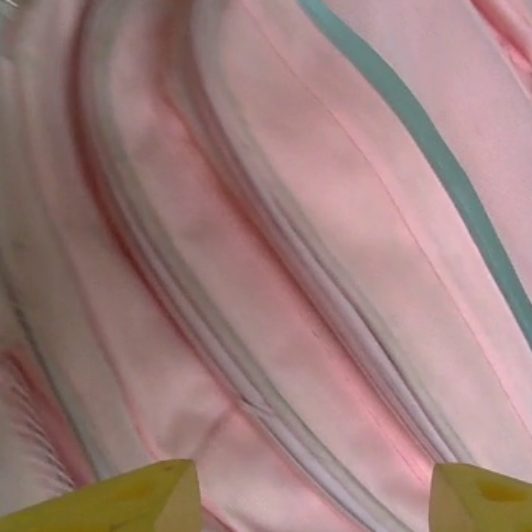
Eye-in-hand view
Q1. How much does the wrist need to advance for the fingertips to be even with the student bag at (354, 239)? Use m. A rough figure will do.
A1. 0.10 meters

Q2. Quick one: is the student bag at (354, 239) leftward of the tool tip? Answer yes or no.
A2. no

